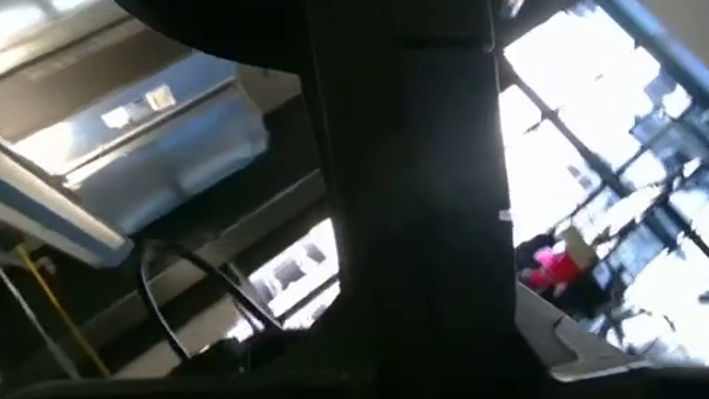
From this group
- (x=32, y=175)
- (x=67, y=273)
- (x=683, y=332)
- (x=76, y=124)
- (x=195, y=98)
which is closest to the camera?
(x=683, y=332)

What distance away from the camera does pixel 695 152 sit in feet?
12.632

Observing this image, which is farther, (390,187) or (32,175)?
(32,175)

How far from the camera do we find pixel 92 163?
7.647ft

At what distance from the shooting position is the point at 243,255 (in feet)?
11.470

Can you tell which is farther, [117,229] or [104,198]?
[104,198]

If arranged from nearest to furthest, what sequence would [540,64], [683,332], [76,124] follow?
1. [683,332]
2. [76,124]
3. [540,64]

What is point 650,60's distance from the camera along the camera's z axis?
13.239ft

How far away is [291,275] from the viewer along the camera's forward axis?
137.00 inches

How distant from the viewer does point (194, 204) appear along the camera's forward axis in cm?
342.4

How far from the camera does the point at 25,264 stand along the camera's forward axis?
2.896 meters

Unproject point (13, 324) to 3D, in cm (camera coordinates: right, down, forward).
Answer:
(-216.3, 79.3, 313.0)

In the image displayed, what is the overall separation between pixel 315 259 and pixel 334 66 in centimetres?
348.0

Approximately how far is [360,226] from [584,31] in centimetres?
487.9

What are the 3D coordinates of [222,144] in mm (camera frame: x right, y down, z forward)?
(-810, -336, 2967)

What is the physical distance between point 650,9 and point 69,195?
14.477ft

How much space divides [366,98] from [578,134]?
4526mm

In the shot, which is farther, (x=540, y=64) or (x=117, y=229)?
(x=540, y=64)

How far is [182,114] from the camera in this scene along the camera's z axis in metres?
2.487

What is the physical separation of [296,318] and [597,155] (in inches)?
114.70

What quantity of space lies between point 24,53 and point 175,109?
78.7cm

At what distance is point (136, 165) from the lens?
2.581m

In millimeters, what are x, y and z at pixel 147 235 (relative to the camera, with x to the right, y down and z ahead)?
(-1410, 245, 3327)
